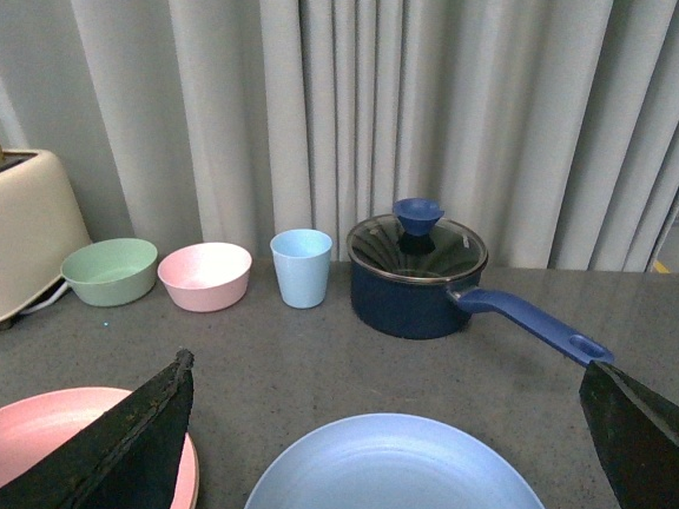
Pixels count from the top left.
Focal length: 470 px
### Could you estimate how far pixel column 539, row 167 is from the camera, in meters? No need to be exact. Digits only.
0.63

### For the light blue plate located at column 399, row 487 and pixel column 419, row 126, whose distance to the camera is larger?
pixel column 419, row 126

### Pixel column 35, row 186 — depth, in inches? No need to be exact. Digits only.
24

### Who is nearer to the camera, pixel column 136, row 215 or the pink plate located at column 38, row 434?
pink plate located at column 38, row 434

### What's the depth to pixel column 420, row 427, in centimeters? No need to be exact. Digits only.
40

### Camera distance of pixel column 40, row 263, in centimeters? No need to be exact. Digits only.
61

